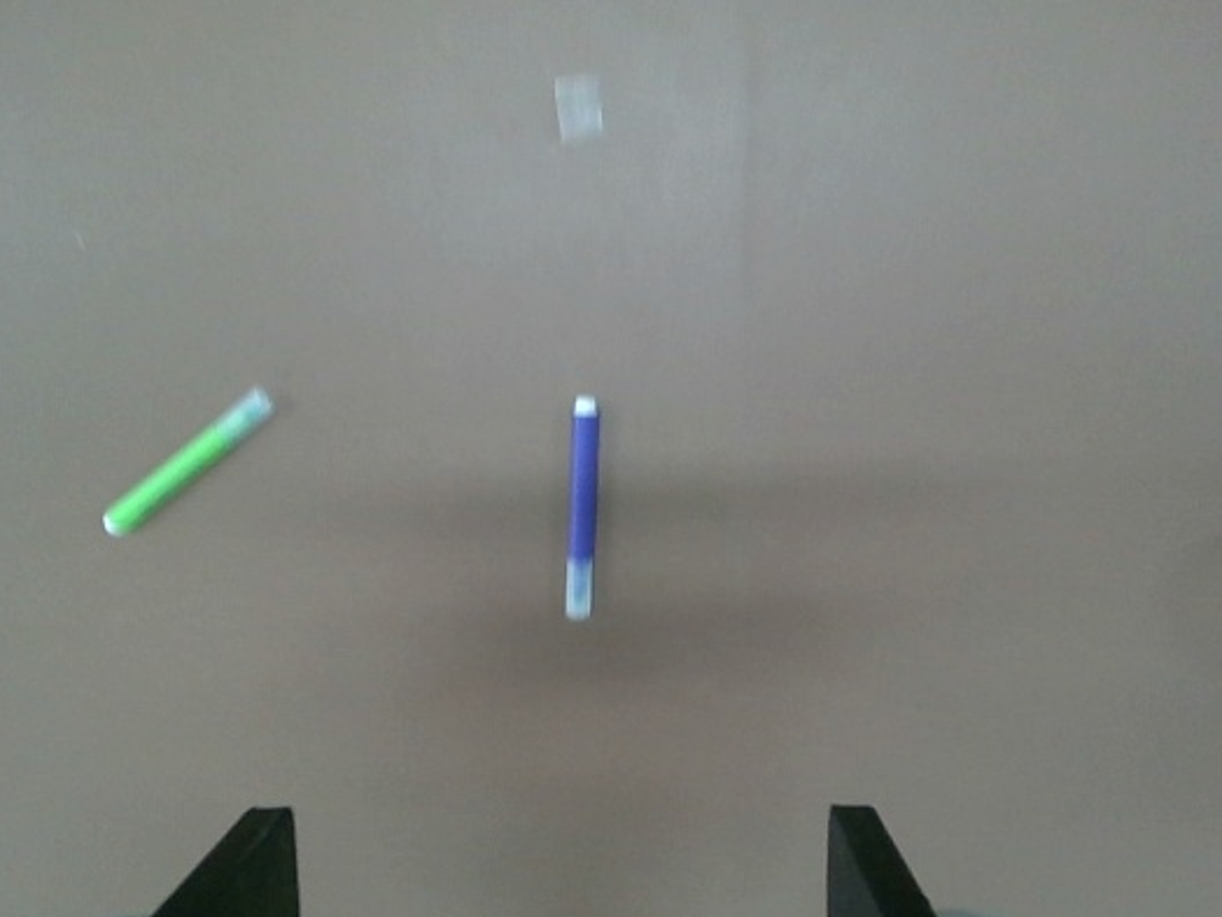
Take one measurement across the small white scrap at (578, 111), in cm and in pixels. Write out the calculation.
Actual span ≈ 3.6 cm
Edges: (575, 74), (582, 142)
Apparent span = √((582 - 575)² + (142 - 74)²) = 68 px
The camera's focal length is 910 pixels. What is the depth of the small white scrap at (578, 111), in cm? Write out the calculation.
Depth = focal length × actual span / apparent span = 910 × 3.6 / 68 = 48.2 cm
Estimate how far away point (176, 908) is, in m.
0.12
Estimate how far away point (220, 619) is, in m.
0.57
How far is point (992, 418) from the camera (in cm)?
52.7
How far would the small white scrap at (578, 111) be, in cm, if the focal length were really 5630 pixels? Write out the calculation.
Depth = focal length × actual span / apparent span = 5630 × 3.6 / 68 = 298.1 cm
